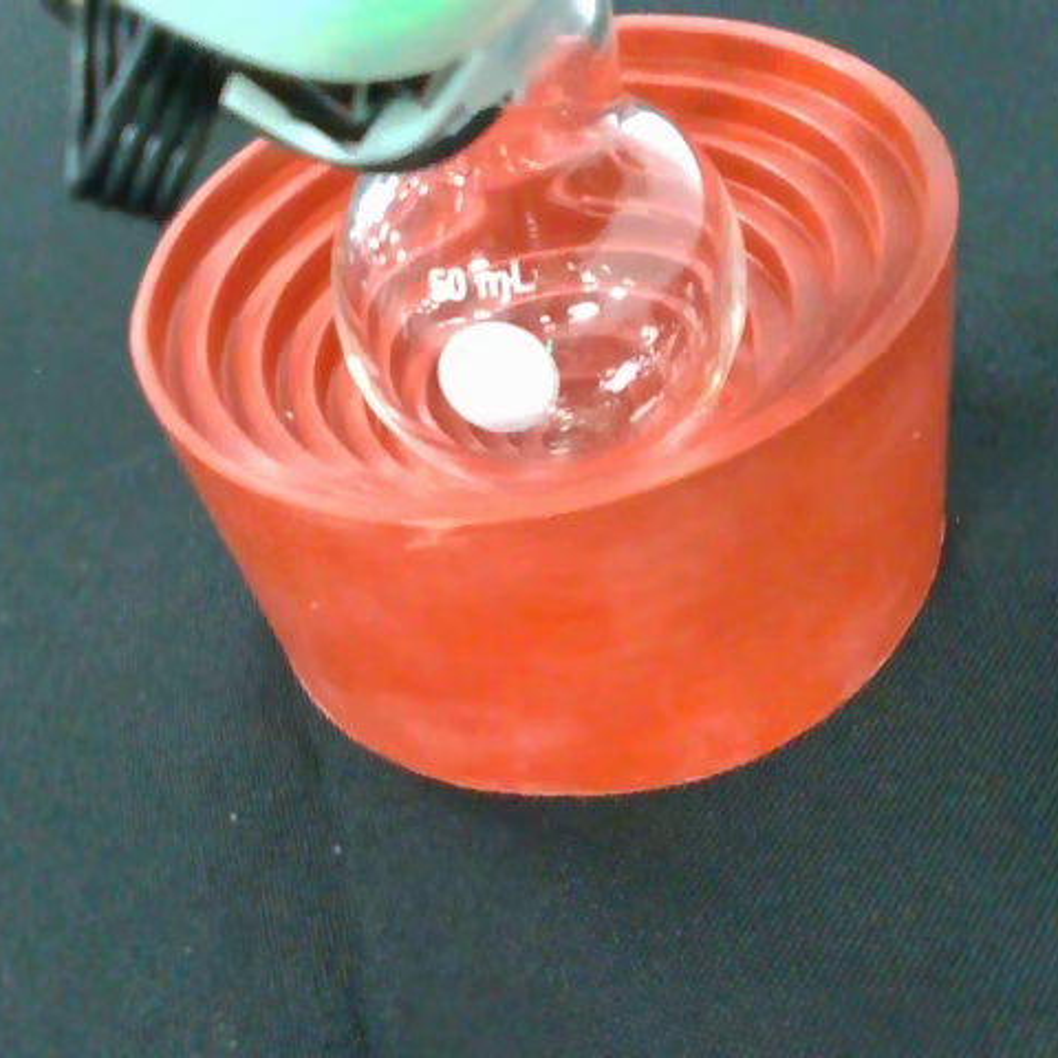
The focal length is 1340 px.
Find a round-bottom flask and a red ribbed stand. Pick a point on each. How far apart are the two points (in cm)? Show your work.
Round-bottom flask: pixel (545, 292), depth ≈ 14.8 cm
Red ribbed stand: pixel (633, 627), depth ≈ 13.6 cm
Gap across the image ≈ 3.7 cm
Depth gap = 14.8 - 13.6 = 1.2 cm
Total distance = √(gap across the image² + depth gap²) = √(3.7² + 1.2²) = 3.9 cm
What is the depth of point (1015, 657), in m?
0.16
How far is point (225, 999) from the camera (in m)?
0.15
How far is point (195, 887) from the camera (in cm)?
16.0
